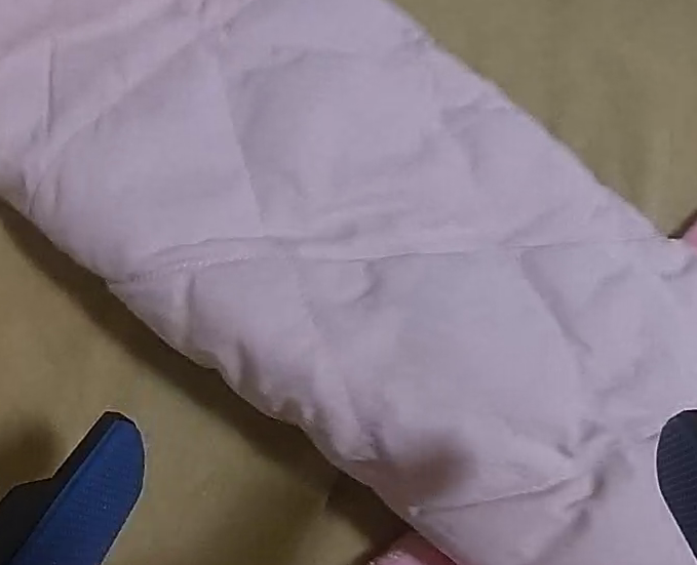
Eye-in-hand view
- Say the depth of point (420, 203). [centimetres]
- Estimated at 19.1 cm.
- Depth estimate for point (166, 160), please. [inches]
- 6.5 in or so.
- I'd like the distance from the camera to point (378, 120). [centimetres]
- 19.9 cm.
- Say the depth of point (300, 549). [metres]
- I'd estimate 0.167 m.
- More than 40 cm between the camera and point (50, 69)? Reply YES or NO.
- NO.
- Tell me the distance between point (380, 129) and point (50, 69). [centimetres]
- I get 10.4 cm.
